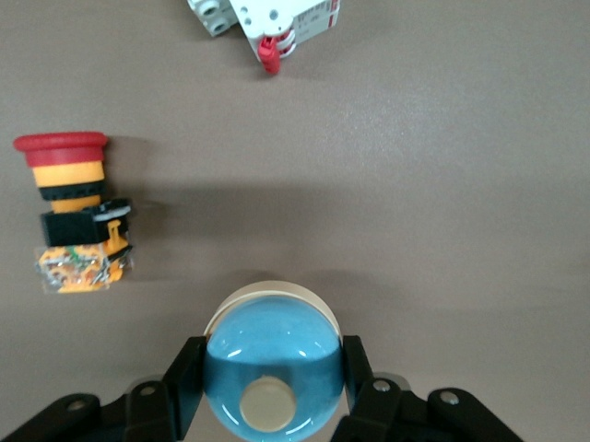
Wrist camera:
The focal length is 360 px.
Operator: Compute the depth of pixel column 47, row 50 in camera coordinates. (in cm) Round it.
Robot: 18 cm
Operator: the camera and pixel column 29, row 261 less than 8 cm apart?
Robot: No
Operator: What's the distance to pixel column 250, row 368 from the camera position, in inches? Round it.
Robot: 5 in
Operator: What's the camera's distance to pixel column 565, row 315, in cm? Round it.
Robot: 20 cm
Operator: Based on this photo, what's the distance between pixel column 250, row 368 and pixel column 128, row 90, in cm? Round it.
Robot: 15 cm
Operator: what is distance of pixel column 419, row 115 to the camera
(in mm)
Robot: 183 mm
